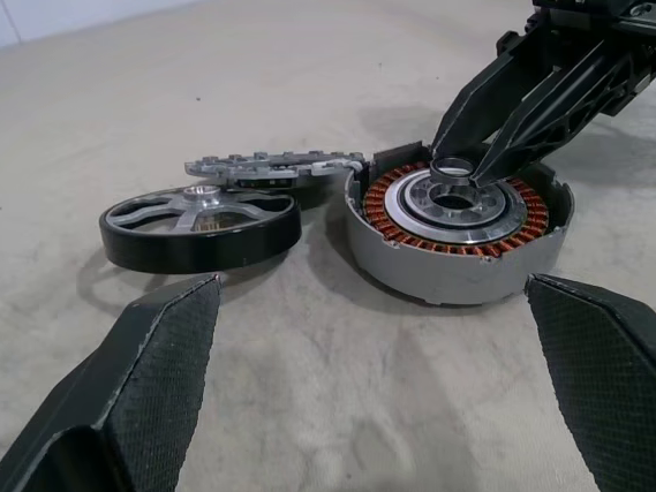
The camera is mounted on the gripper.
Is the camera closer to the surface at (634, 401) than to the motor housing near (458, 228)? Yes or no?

Yes

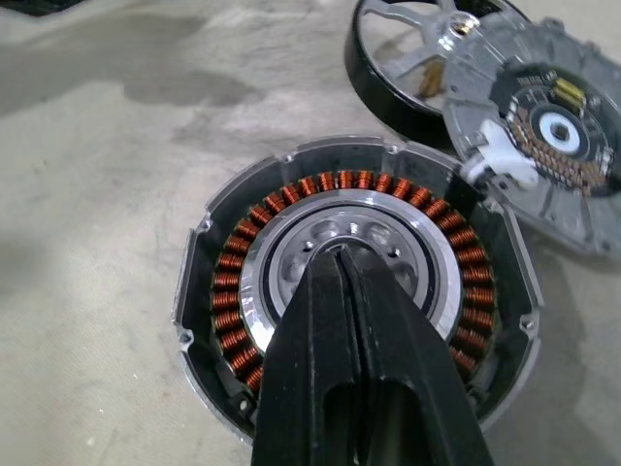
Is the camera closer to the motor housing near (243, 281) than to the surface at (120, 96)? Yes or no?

Yes

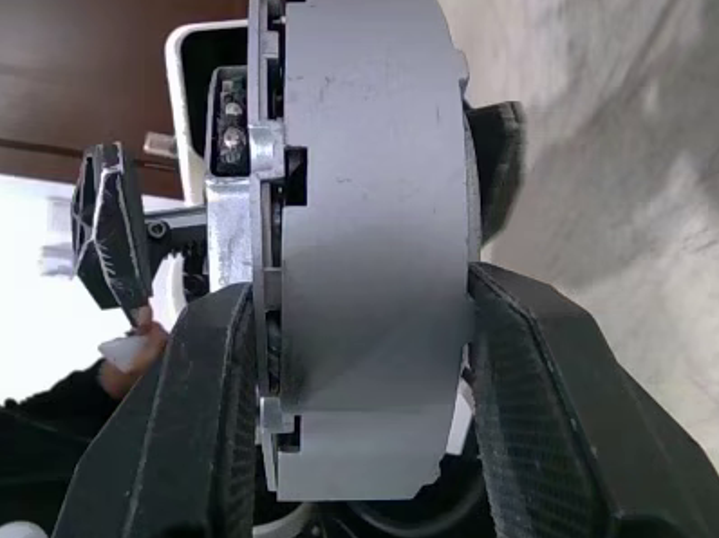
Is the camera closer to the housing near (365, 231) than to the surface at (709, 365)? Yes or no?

Yes

